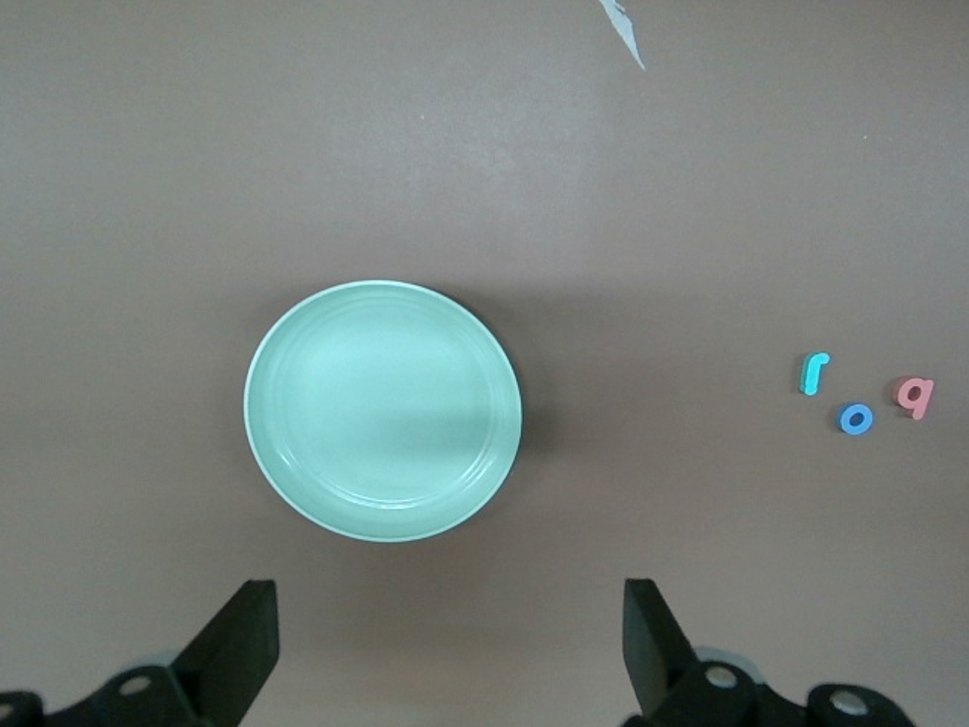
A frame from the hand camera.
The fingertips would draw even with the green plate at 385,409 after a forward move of 10.9 in.
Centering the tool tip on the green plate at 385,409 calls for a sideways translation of 2.7 in to the left.
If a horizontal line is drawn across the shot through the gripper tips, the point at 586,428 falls above it.
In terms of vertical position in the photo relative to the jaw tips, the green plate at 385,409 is further up.
